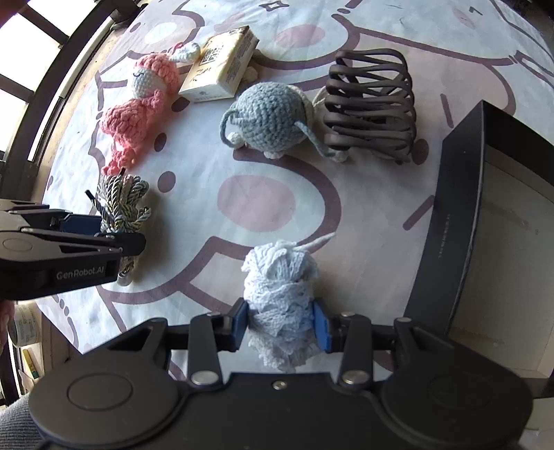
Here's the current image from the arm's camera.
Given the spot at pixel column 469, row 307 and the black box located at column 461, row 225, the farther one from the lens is the spot at pixel column 469, row 307.
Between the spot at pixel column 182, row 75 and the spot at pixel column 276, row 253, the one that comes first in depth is the spot at pixel column 276, row 253.
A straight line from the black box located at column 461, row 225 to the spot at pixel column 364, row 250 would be 3.0 inches long.
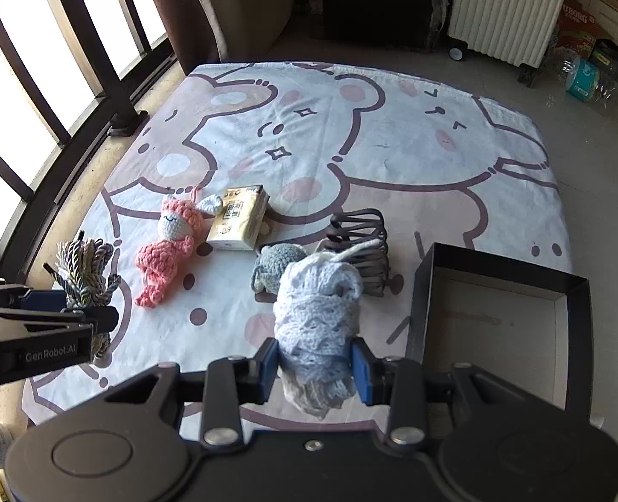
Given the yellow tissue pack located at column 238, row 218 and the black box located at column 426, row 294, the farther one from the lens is the yellow tissue pack.
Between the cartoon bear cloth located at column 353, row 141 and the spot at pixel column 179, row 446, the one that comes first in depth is the spot at pixel column 179, row 446.
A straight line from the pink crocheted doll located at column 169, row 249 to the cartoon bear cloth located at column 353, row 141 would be 11.4 inches long.
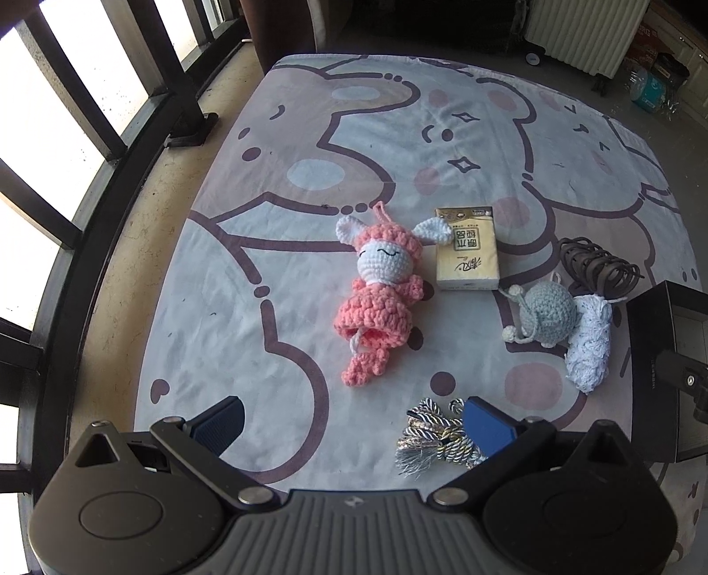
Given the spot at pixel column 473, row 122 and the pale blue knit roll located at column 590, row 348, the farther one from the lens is the spot at pixel column 473, row 122.
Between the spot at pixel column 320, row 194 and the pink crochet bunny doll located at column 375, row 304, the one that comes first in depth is the pink crochet bunny doll located at column 375, row 304.
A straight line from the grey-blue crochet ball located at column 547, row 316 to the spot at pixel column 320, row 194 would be 9.8 inches long.
